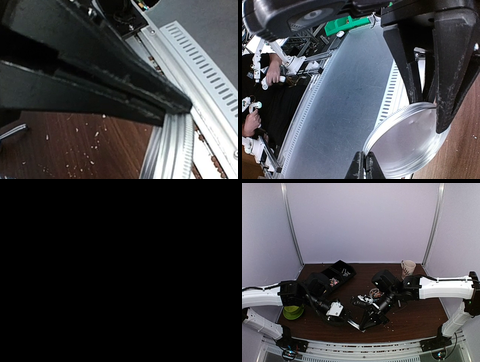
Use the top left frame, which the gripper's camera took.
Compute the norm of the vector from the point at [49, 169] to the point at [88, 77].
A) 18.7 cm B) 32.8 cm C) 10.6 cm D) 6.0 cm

B)

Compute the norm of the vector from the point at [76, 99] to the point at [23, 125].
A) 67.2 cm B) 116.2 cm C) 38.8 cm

C)

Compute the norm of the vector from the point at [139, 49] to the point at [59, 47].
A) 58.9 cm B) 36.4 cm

B)

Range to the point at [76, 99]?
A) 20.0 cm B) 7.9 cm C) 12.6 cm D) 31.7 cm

B)

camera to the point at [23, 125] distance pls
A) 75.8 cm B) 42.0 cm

B)

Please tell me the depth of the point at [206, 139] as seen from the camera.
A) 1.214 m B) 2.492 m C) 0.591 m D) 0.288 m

D)

